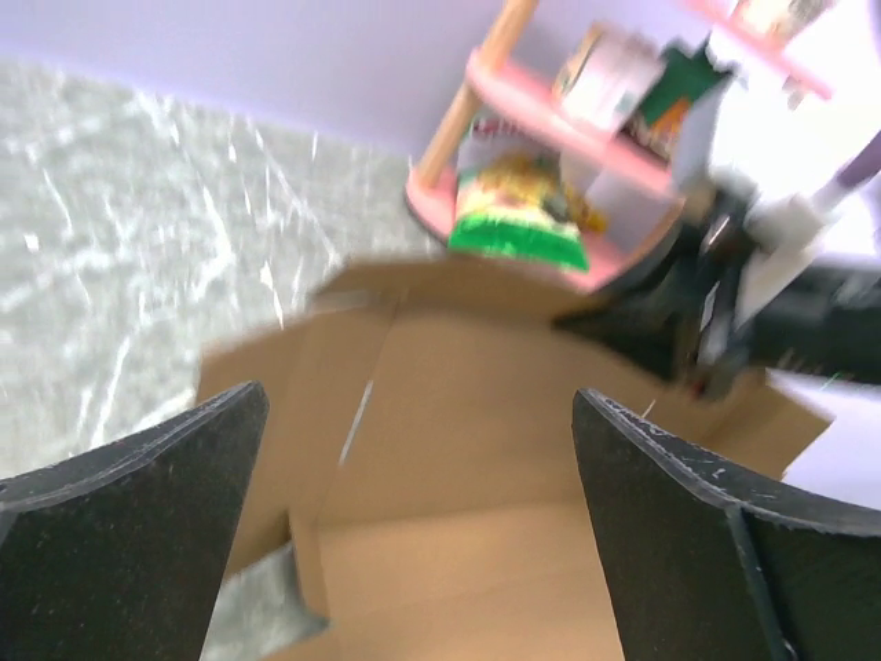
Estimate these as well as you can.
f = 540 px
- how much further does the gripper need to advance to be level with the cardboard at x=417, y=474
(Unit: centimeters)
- About 7.9 centimeters, forward only.
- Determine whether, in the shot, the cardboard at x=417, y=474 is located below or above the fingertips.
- The cardboard at x=417, y=474 appears below the fingertips in the shot.
